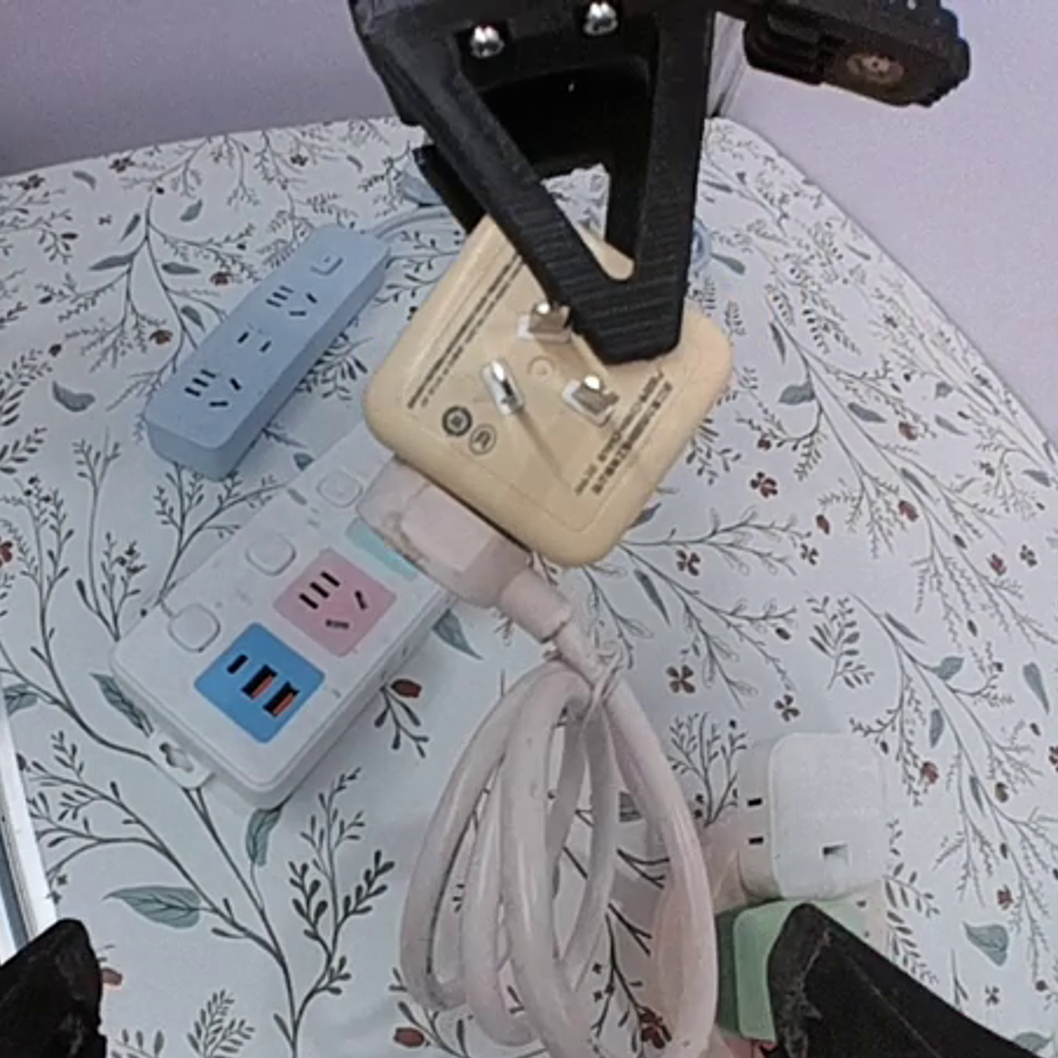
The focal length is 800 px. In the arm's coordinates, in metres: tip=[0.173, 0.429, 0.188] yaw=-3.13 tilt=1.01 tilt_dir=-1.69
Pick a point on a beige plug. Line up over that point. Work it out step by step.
Beige plug: pixel (492, 399)
Going straight down, the gripper lands at: (327, 996)
Offset right in the image ≈ 0.012 m
Offset up in the image ≈ 0.096 m
Image right, in the arm's axes = (cos(yaw), sin(yaw)) = (cos(-3.13), sin(-3.13)) = (-1.000, -0.012)
Image up, in the arm's axes = (-sin(yaw), cos(yaw)) = (0.012, -1.000)
Move = offset right × image right + offset up × image up = 0.012 × (-1.000, -0.012) + 0.096 × (0.012, -1.000) = (-0.011, -0.096) m
Goal = tip + move = (0.173, 0.429) + (-0.011, -0.096) = (0.162, 0.333) m
Distance to move = √((-0.011)² + (-0.096)²) = 0.097 m
Lined up already (within 0.02 m)? 0.097 ≥ 0.02, so no
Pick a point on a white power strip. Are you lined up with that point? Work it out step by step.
White power strip: pixel (263, 656)
Going straight down, the gripper lands at: (327, 996)
Offset right in the image ≈ -0.028 m
Offset up in the image ≈ 0.114 m
Image right, in the arm's axes = (cos(yaw), sin(yaw)) = (cos(-3.13), sin(-3.13)) = (-1.000, -0.012)
Image up, in the arm's axes = (-sin(yaw), cos(yaw)) = (0.012, -1.000)
Move = offset right × image right + offset up × image up = -0.028 × (-1.000, -0.012) + 0.114 × (0.012, -1.000) = (0.029, -0.114) m
Goal = tip + move = (0.173, 0.429) + (0.029, -0.114) = (0.202, 0.315) m
Distance to move = √(0.029² + (-0.114)²) = 0.118 m
Lined up (within 0.02 m)? 0.118 ≥ 0.02, so no
